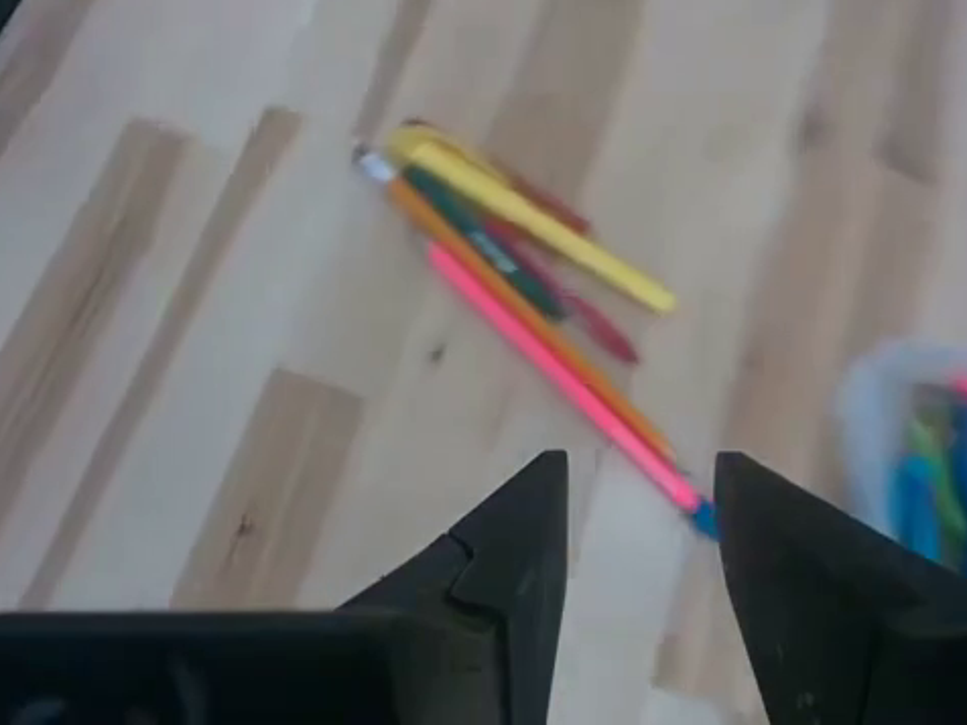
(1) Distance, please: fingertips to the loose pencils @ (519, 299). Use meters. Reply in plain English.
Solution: The loose pencils @ (519, 299) sits 0.171 meters from the gripper's fingertips.
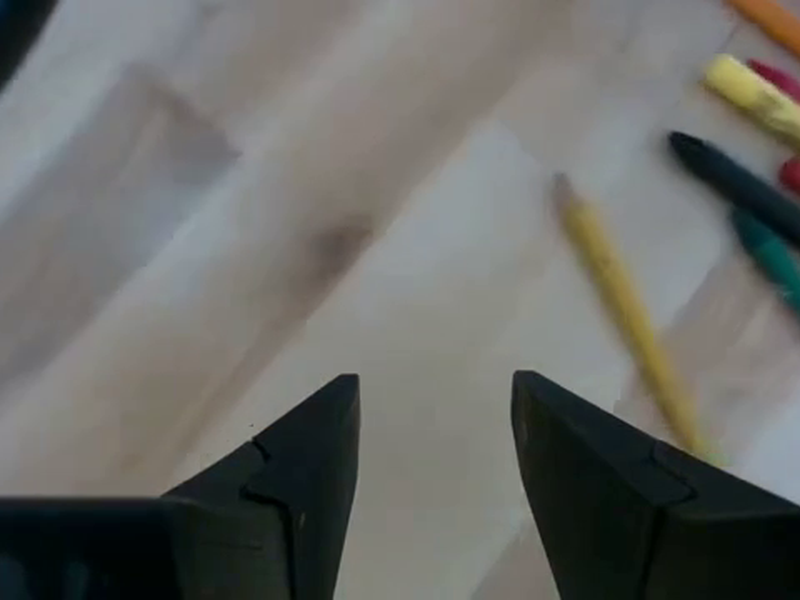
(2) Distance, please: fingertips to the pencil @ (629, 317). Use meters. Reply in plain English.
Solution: The pencil @ (629, 317) sits 0.085 meters from the gripper's fingertips.
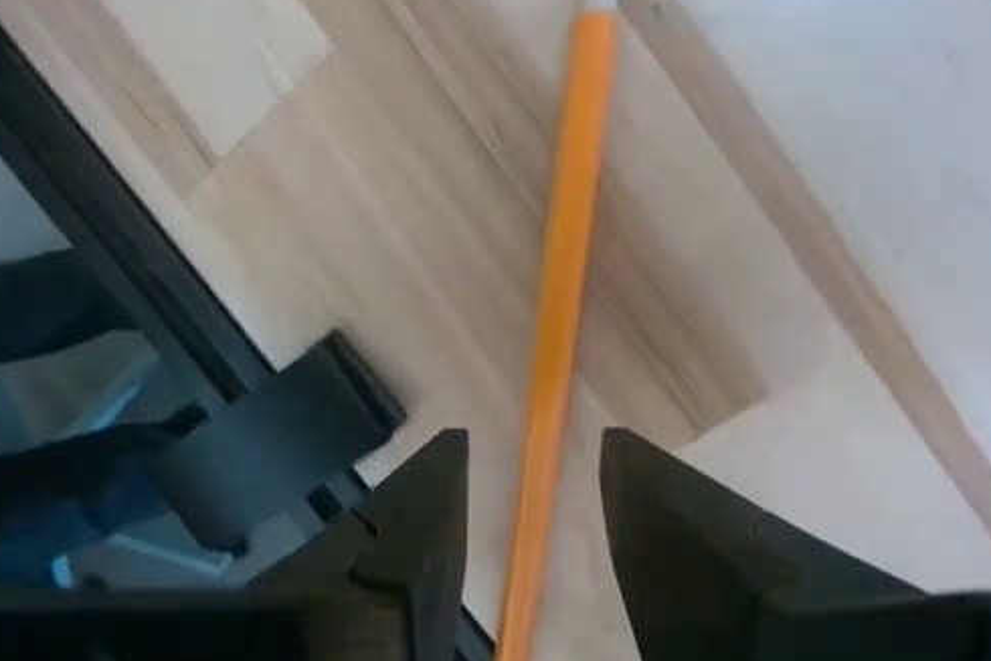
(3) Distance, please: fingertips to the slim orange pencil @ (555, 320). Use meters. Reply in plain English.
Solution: The slim orange pencil @ (555, 320) sits 0.028 meters from the gripper's fingertips.
